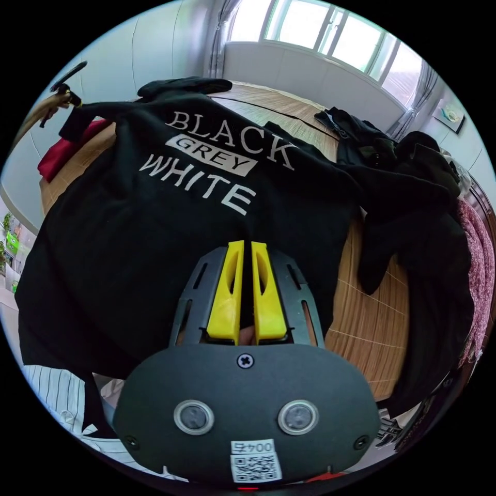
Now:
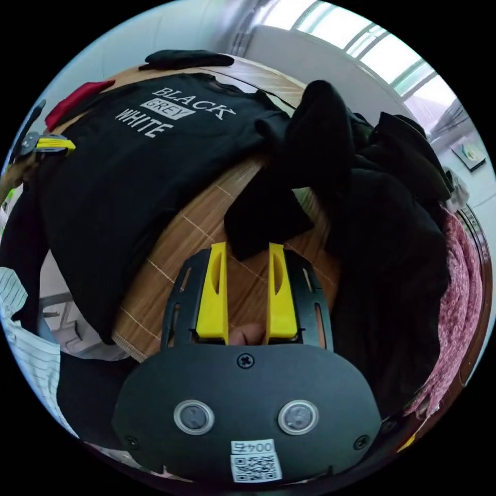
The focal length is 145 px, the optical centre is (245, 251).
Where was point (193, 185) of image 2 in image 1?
[338, 251]
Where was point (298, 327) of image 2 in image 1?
on the gripper
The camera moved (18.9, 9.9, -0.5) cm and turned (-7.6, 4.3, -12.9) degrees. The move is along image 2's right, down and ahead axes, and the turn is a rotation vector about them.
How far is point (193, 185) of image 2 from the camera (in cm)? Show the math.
Match in image 1: (338, 251)
Lens distortion: too large to triangulate
Depth by eye: about 19.0 cm
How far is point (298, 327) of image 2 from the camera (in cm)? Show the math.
Match in image 1: it moves with the camera, so can't triangulate
Depth by eye: about 6.1 cm
